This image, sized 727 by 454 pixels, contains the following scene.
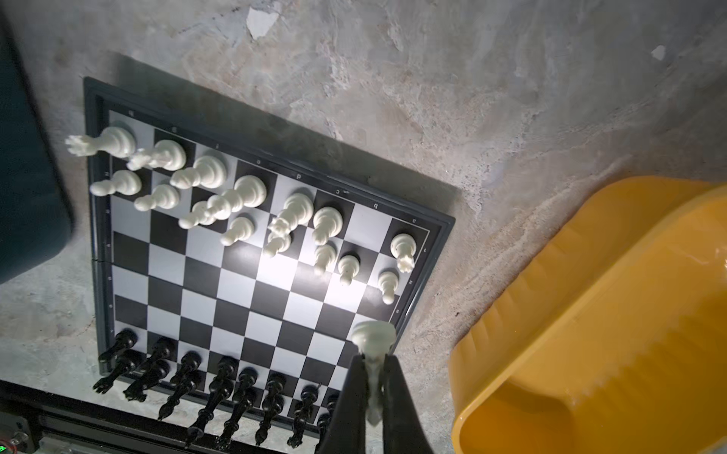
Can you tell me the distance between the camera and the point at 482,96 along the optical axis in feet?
0.56

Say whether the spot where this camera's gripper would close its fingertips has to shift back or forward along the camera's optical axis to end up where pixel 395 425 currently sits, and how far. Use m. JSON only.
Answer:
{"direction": "back", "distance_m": 0.033}

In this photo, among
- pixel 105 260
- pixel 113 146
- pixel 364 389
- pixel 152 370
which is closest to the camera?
pixel 364 389

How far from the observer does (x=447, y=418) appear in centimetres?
27.4

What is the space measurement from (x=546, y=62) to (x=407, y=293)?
173 mm

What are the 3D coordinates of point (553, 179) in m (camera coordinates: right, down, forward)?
(0.129, -0.030, 0.186)

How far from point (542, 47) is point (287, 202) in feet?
0.61

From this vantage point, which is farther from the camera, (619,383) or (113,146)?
(619,383)

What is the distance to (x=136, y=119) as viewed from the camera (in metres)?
0.16

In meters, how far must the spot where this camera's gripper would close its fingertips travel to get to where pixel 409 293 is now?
0.11

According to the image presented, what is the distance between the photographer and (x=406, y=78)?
168mm

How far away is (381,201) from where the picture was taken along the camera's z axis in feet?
0.57

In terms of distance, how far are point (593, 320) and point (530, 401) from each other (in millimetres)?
101

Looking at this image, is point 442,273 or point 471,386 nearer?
point 471,386

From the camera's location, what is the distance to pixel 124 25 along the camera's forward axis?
163mm

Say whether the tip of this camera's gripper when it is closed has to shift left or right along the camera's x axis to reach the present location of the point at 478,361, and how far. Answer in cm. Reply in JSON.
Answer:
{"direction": "right", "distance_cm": 7.8}

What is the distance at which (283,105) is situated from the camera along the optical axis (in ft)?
0.57

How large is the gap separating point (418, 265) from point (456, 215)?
0.154 ft

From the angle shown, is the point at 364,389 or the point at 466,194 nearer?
the point at 364,389

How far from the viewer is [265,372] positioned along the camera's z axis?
233mm

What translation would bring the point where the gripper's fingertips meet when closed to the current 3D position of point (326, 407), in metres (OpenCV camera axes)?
(-0.045, 0.115, 0.151)

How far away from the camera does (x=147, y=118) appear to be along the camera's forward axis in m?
0.16

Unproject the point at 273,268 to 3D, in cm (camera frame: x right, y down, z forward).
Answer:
(-7.7, 3.2, 19.5)

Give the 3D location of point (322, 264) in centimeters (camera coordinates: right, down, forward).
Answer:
(-3.5, 2.6, 17.4)

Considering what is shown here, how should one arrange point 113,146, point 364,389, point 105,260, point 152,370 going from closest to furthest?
1. point 364,389
2. point 113,146
3. point 105,260
4. point 152,370

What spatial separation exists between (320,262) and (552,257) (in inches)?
6.43

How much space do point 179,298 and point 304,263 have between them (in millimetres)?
112
